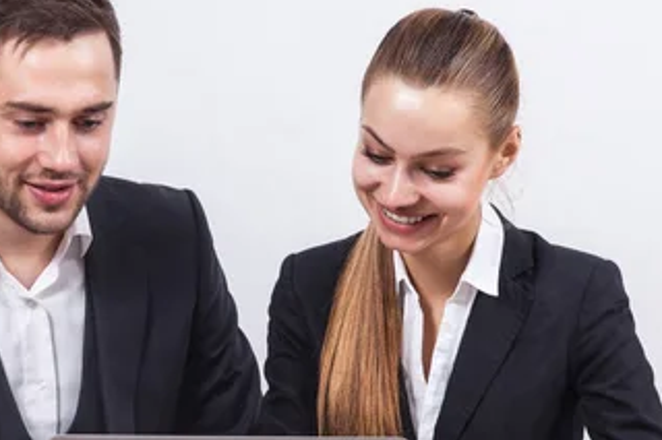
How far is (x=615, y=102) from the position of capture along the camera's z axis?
148 inches

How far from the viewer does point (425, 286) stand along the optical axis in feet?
9.24

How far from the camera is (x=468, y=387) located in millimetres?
2723

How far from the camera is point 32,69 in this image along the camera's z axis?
2726 millimetres

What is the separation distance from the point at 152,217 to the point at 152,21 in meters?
0.79

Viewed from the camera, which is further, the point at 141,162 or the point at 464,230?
the point at 141,162

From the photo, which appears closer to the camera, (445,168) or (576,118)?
(445,168)

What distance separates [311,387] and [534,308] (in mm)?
351

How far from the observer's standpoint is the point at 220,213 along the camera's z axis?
3759mm

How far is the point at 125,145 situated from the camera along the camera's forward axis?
12.3 feet

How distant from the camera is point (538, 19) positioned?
374 cm

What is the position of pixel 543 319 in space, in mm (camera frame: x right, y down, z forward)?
(295, 139, 2717)

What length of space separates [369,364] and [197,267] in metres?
0.44

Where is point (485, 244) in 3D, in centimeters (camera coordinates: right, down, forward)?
(22, 4, 277)

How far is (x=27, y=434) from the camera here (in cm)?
287

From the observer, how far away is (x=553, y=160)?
3756mm

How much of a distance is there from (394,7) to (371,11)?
44 millimetres

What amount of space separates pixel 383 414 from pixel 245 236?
3.60ft

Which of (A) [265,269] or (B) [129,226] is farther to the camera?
(A) [265,269]

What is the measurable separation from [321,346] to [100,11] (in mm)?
587

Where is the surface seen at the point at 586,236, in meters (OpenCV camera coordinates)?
(0.49, 0.03, 3.76)
